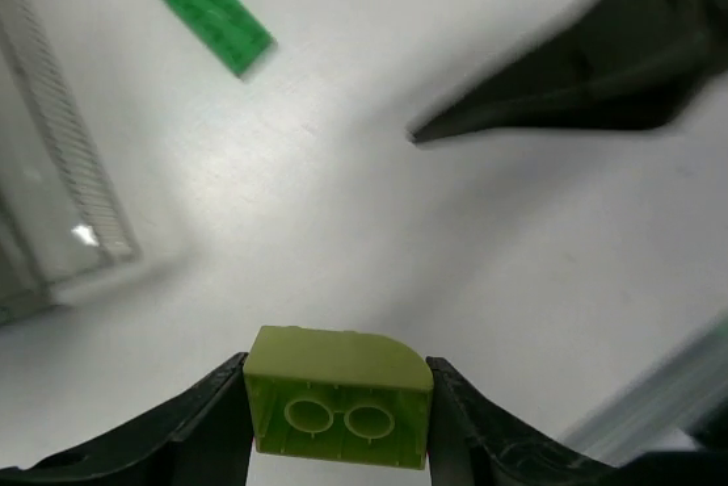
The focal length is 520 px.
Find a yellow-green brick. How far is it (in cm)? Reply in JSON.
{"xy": [339, 407], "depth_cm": 13.6}
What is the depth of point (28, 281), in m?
0.260
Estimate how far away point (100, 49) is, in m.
0.307
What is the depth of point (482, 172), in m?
0.339
